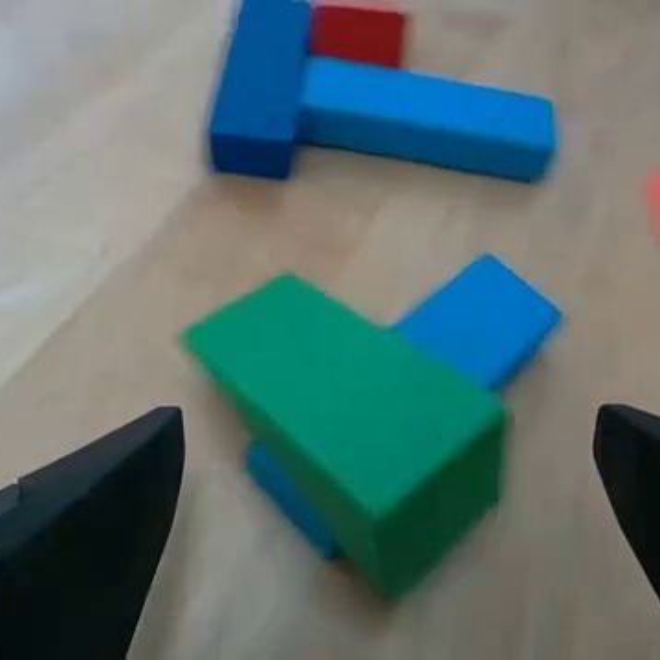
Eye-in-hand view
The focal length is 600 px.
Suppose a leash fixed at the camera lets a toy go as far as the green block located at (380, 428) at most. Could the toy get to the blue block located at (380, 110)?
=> No
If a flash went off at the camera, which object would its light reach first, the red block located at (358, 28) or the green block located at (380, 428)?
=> The green block
